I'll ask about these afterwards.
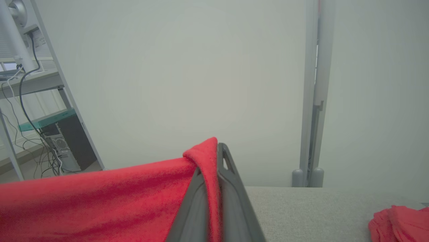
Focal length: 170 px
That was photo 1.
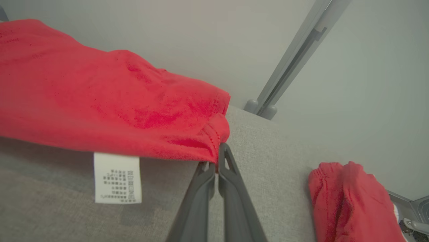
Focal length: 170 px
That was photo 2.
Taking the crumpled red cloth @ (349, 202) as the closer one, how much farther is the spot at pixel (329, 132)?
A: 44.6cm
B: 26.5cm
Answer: A
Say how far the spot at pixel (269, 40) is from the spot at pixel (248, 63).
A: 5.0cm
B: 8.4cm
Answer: B
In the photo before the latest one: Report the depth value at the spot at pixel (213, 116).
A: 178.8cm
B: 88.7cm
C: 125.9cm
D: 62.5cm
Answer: D
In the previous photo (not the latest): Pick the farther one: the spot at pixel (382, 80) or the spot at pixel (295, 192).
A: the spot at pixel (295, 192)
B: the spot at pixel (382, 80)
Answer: B
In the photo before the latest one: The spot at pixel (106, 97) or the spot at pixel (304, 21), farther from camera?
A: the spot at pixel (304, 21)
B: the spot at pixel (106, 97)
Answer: B
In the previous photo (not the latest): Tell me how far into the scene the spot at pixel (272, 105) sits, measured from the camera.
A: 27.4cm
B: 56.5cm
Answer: B
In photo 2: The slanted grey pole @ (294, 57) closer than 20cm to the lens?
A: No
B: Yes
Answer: A
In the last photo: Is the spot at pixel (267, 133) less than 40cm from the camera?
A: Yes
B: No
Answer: A
